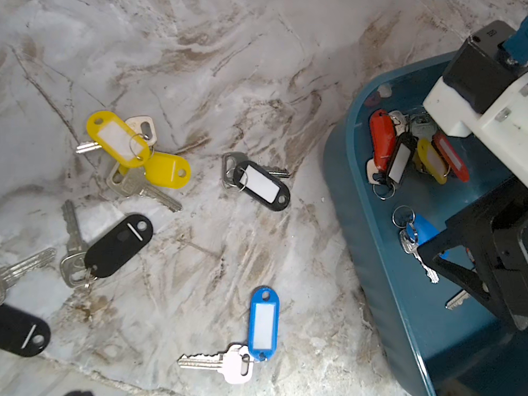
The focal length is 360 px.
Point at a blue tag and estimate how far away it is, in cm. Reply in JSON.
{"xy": [263, 329], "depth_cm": 26.0}
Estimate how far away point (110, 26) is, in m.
0.255
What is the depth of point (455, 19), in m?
0.343
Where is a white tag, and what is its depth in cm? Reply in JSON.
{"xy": [252, 179], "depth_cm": 26.9}
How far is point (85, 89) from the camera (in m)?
0.247
